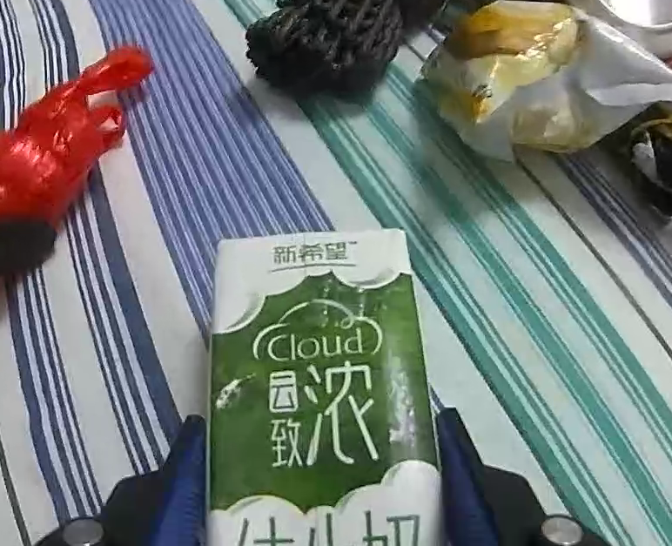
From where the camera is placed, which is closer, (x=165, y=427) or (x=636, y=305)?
(x=165, y=427)

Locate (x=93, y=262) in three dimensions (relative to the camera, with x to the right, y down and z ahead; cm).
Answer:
(-8.2, -0.4, 16.9)

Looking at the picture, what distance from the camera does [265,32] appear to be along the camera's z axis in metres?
0.182

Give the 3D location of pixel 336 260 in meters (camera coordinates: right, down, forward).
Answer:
(0.000, -0.003, 0.124)

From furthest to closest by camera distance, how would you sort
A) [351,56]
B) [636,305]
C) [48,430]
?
[351,56]
[636,305]
[48,430]

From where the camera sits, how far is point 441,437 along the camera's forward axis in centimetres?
10.8

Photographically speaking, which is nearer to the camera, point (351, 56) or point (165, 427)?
point (165, 427)

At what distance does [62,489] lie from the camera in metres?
0.129

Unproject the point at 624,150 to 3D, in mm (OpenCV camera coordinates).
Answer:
(112, -49, 183)

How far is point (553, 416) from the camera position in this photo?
0.143 meters

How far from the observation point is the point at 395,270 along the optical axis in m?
0.122

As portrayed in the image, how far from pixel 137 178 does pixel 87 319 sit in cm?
5.8

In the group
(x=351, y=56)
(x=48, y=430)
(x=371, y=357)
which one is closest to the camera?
(x=371, y=357)

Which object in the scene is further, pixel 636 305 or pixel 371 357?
pixel 636 305

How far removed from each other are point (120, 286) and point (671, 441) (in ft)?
0.600

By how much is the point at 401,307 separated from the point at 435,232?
6.3 cm

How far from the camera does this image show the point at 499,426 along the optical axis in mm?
142

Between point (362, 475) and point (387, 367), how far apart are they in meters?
0.023

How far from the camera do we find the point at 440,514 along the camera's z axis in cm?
9.6

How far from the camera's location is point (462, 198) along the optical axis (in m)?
0.182

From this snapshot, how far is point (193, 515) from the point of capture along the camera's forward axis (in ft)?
0.315

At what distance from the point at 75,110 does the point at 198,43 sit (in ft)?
0.264

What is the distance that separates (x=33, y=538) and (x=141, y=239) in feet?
0.339
